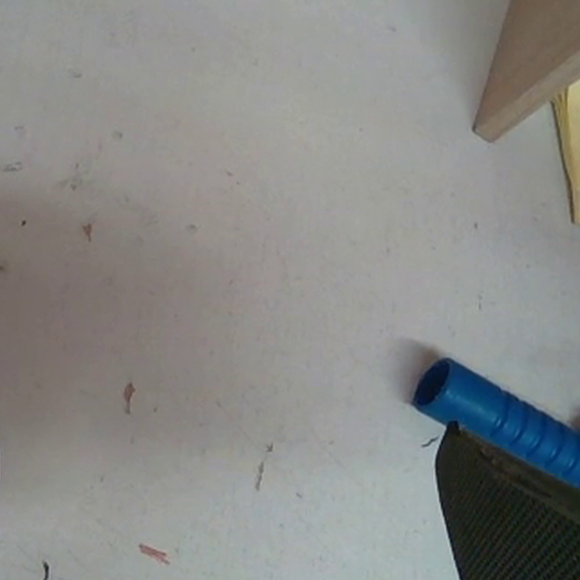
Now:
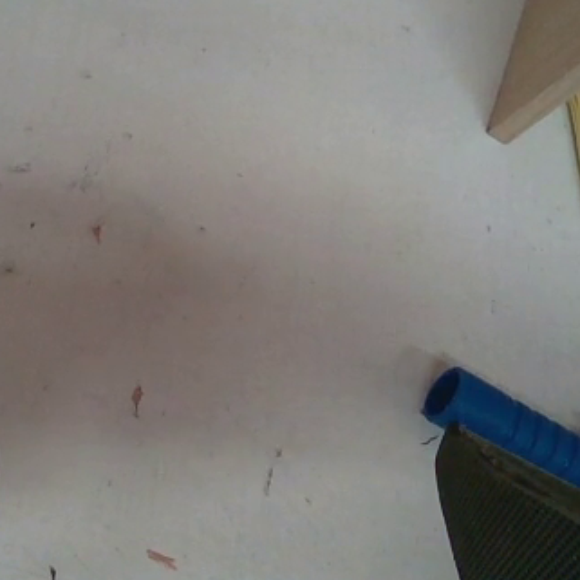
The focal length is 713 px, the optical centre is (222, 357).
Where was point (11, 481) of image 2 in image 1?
[4, 477]
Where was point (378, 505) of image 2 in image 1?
[368, 498]
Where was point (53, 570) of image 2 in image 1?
[46, 565]
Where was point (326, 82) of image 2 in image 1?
[314, 81]
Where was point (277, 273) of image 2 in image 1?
[267, 270]
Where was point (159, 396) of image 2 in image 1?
[151, 392]
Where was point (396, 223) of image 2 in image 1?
[384, 220]
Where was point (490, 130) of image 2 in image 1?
[476, 129]
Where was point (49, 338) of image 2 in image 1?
[41, 335]
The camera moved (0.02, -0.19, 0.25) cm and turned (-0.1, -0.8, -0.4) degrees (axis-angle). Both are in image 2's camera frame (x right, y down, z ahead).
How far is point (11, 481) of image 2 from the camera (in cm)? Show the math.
Match in image 1: (4, 477)
Lens distortion: small
Without the rotation = (4, 477) rotated by (0.1, 0.8, 0.4) degrees = (14, 474)
Parallax in y = 474 − 481 = -7 px, too small to triangulate
Depth by eye ≈ 23.1 cm
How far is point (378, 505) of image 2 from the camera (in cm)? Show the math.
Match in image 1: (368, 498)
Lens distortion: small
Without the rotation = (368, 498) rotated by (0.1, 0.8, 0.4) degrees = (377, 498)
Parallax in y = 498 − 505 = -7 px, too small to triangulate
Depth by eye ≈ 27.1 cm
